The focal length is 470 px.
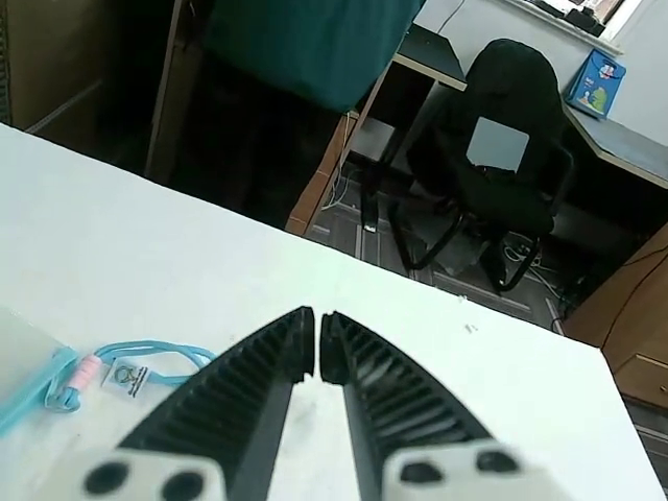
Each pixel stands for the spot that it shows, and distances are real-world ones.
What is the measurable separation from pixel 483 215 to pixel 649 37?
4.498 feet

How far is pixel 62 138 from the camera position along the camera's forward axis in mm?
1559

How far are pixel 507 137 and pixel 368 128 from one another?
0.757 meters

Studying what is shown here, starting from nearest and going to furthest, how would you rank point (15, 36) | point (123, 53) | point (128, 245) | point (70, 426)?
1. point (70, 426)
2. point (128, 245)
3. point (15, 36)
4. point (123, 53)

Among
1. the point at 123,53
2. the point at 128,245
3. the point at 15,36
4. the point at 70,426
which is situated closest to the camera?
the point at 70,426

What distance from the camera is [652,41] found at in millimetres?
2358

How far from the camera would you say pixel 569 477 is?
507 millimetres

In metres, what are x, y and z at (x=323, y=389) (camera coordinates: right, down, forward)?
(-0.021, 0.135, 0.457)

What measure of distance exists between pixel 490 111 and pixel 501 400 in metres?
1.970

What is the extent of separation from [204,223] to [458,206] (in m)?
1.608

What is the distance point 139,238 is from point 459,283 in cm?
195.2

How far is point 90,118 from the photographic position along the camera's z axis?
5.698ft

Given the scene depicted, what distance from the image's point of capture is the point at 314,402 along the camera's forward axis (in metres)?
0.443

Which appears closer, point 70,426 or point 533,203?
point 70,426

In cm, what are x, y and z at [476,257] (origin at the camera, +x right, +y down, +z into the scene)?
(70.1, 3.3, 249.9)

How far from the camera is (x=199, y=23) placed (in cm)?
127.9

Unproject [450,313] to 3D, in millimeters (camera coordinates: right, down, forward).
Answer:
(143, 85, 634)

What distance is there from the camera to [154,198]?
0.564m

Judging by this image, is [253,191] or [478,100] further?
[478,100]

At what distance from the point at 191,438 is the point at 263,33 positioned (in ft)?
3.462

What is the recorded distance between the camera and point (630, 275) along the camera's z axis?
6.744 ft

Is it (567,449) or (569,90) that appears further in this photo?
(569,90)

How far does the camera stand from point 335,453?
16.28 inches
